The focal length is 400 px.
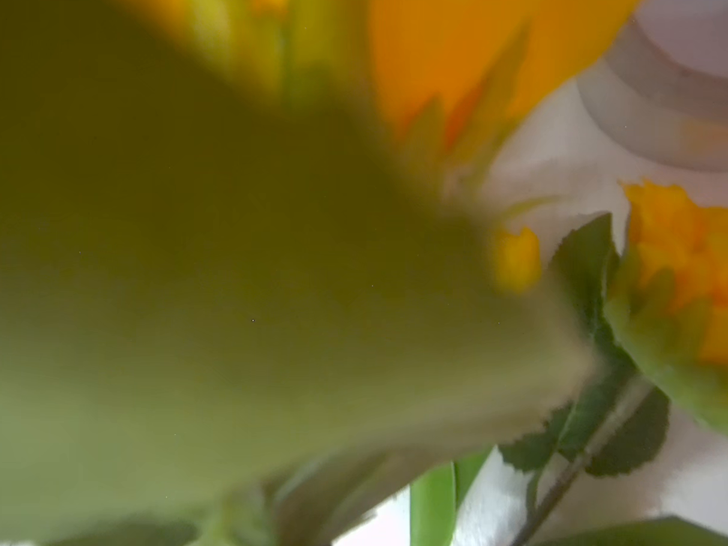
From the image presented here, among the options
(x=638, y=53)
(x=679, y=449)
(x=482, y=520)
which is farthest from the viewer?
(x=482, y=520)

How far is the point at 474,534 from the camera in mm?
196

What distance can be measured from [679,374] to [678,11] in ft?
0.397

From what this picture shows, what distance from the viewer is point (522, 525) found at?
0.616 feet

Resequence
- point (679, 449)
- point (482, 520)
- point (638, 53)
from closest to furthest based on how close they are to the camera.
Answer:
point (638, 53) < point (679, 449) < point (482, 520)

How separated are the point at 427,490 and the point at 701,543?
9.0cm

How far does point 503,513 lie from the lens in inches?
7.54

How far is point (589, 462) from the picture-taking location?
0.168 m

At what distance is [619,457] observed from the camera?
0.168 m

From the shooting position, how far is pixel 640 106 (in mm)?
142

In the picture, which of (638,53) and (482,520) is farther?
(482,520)

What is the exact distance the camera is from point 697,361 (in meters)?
0.120

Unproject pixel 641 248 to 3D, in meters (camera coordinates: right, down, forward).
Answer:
(0.074, -0.006, 0.128)

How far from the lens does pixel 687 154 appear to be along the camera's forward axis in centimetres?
15.9

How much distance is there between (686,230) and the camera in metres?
0.123

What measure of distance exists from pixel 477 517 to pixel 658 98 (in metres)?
0.166

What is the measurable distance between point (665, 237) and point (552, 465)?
3.82 inches

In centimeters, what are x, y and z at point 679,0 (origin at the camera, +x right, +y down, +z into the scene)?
(10.7, -8.9, 16.7)

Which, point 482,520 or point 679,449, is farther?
point 482,520

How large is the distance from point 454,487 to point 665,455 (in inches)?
3.08

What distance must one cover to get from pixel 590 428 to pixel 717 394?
0.169 ft

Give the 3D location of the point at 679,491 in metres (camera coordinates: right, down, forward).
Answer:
(0.114, 0.076, 0.172)
